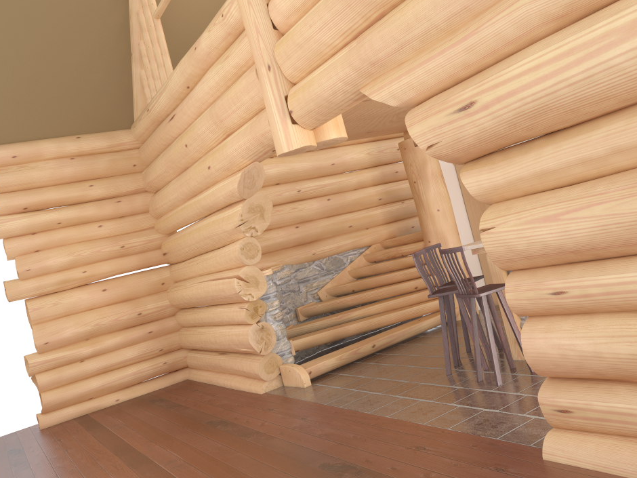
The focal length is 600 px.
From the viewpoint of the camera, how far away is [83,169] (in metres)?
9.83

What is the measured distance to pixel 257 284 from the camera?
7771mm

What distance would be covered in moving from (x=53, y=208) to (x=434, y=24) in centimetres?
766

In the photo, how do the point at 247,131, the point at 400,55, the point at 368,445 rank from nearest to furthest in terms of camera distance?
the point at 400,55
the point at 368,445
the point at 247,131

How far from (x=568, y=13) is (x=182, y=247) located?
7209mm

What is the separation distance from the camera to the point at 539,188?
11.9 feet

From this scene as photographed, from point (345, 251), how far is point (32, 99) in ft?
17.8

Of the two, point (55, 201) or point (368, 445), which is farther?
point (55, 201)

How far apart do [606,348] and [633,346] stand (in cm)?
17

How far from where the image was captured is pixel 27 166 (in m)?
9.47

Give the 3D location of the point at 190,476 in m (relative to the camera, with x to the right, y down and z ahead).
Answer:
(-1.10, 2.04, 5.21)

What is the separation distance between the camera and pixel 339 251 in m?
9.97

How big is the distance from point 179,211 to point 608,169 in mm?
6944

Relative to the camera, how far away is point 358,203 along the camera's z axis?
403 inches

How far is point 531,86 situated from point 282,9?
300cm

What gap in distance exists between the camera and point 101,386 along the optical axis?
9.60 metres

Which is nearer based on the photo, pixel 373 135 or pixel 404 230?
pixel 373 135

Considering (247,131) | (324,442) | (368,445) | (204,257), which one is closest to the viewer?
(368,445)

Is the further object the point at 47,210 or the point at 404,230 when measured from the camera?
the point at 404,230

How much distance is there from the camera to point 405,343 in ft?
27.9

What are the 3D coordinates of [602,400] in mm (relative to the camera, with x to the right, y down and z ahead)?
(1624, 921, 3416)

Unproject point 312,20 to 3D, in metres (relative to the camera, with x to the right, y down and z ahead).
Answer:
(-0.05, -1.83, 5.03)

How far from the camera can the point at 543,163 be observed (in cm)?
350
